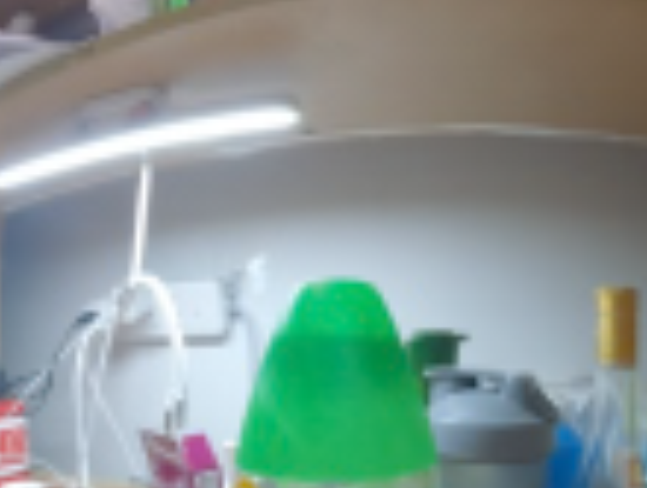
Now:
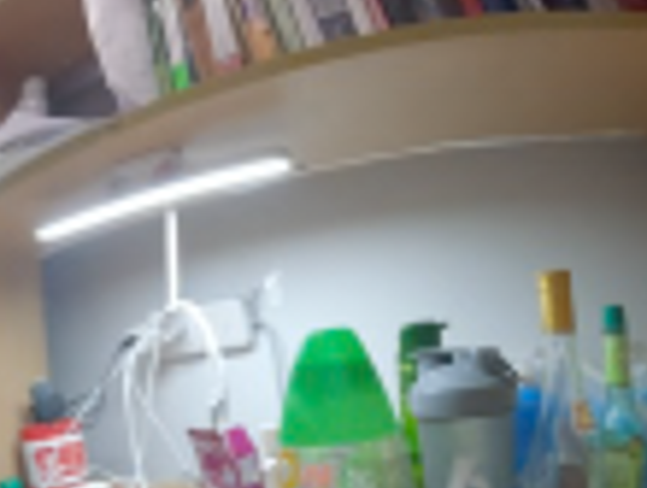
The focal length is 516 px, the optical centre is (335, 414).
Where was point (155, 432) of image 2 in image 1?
[105, 426]
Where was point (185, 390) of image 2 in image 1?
[142, 381]
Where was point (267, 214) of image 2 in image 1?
[260, 188]
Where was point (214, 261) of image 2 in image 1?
[194, 236]
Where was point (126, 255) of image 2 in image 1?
[95, 220]
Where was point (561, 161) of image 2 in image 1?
[601, 167]
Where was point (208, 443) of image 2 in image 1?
[163, 449]
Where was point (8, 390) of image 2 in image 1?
out of view
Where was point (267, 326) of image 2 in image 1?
[246, 314]
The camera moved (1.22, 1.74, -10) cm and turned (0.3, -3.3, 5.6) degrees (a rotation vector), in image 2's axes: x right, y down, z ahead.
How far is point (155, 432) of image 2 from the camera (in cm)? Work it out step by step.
Same point in image 1: (105, 426)
Lens distortion: too large to triangulate
Depth by eye: about 83.9 cm
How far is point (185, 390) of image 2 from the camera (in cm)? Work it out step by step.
Same point in image 1: (142, 381)
Lens distortion: too large to triangulate
Depth by eye: about 81.7 cm
